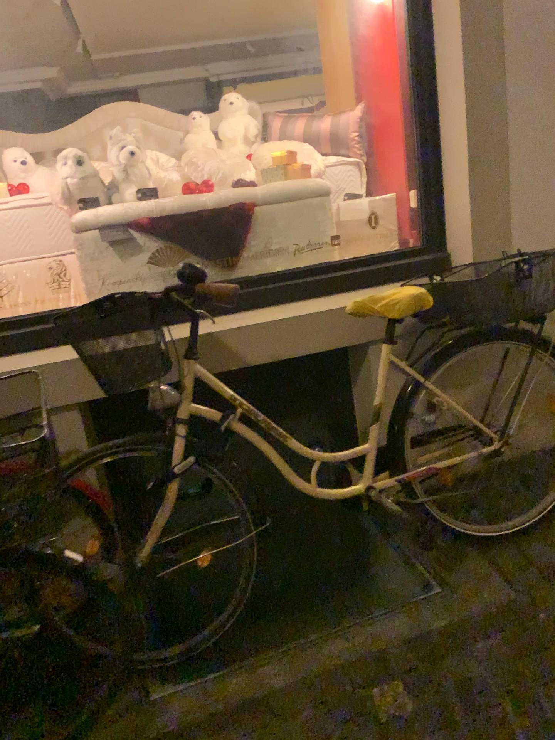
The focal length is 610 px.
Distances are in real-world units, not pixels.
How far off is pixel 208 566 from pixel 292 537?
1.52 ft

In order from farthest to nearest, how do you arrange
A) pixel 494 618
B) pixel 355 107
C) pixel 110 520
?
pixel 355 107 → pixel 110 520 → pixel 494 618

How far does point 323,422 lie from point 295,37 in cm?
142

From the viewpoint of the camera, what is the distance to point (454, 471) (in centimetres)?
207

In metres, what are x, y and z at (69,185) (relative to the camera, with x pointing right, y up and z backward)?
(-0.70, 0.60, -2.07)

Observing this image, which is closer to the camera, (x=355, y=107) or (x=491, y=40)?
(x=491, y=40)

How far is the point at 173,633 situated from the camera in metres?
2.02

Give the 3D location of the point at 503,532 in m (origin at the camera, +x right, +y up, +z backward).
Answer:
(0.76, -0.57, -2.06)

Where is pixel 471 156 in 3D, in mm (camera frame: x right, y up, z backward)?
(678, 715, -2135)

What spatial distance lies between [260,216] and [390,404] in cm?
91

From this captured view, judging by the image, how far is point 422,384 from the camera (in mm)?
1929

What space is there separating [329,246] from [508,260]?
0.79 m

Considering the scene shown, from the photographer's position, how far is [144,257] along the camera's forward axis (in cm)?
220

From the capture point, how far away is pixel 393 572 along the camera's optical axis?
2043 mm

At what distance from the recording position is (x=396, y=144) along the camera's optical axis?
8.02 feet

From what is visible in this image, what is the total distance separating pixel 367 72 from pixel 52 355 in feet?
5.67

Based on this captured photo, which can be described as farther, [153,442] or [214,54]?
[214,54]

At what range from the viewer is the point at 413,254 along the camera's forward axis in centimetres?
241

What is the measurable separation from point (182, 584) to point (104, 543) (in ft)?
1.19

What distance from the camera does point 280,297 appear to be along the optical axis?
2248 millimetres

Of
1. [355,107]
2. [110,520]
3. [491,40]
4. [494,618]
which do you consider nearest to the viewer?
[494,618]

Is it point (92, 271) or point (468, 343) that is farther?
point (92, 271)

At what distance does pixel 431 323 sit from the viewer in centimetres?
202
